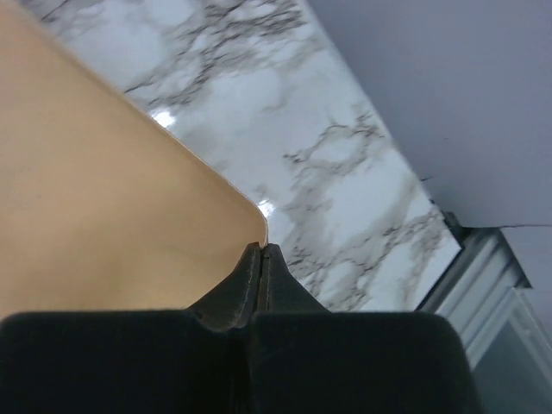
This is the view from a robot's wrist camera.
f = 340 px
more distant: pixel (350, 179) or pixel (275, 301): Pixel (350, 179)
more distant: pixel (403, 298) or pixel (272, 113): Pixel (403, 298)
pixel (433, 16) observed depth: 23.1 cm
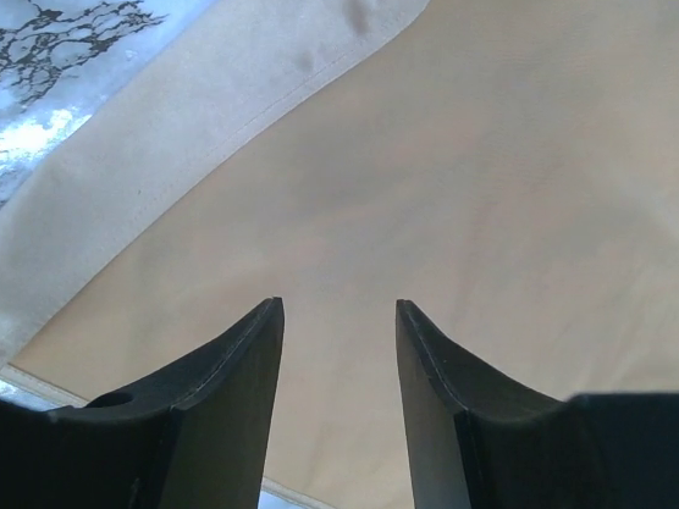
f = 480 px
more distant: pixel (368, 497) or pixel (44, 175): Pixel (368, 497)
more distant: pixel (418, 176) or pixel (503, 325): Pixel (503, 325)
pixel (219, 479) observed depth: 8.5 cm
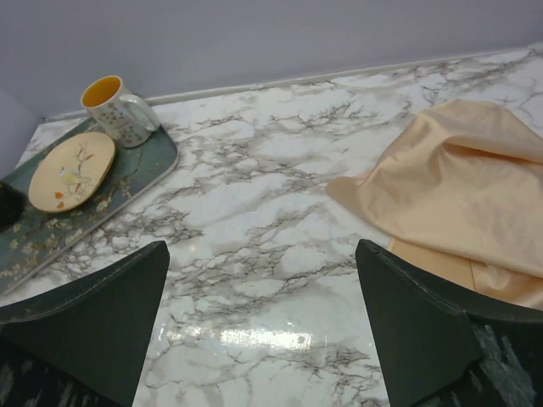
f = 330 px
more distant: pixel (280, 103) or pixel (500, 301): Pixel (280, 103)
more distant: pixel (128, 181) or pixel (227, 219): Pixel (128, 181)
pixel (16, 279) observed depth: 61.5 cm
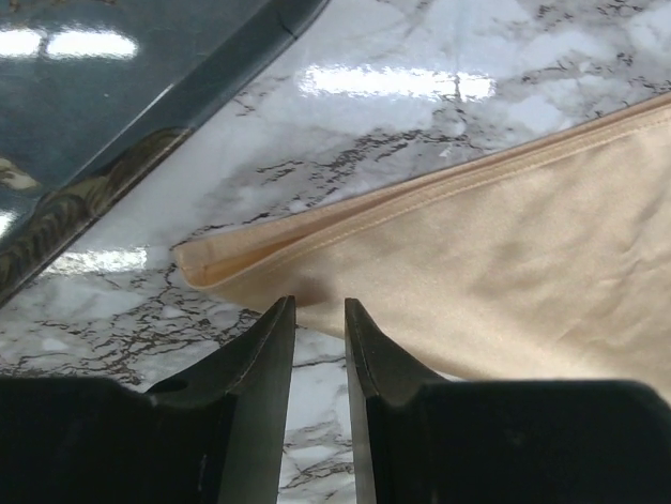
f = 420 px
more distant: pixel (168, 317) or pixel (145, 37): Pixel (168, 317)
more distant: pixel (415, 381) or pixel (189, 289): Pixel (189, 289)
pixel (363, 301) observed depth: 17.3 cm
